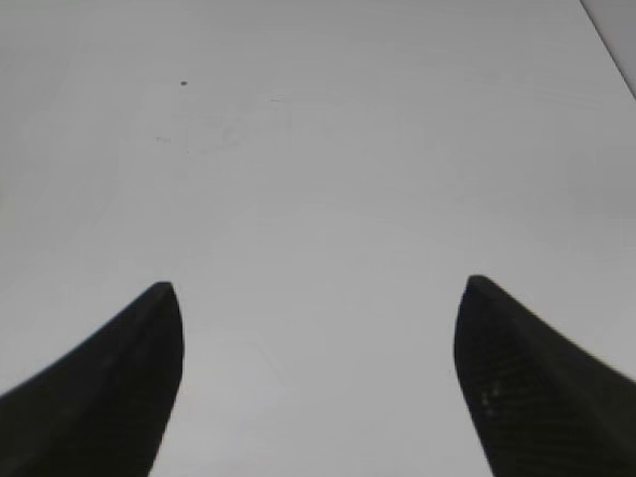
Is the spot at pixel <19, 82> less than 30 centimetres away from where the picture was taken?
No.
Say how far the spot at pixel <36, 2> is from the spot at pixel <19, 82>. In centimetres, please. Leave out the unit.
12.5
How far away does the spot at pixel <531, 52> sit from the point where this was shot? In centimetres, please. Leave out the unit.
48.4
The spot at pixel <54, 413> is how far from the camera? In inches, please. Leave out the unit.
2.8
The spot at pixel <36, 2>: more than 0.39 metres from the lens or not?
Yes.
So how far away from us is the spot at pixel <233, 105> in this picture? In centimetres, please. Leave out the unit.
45.1
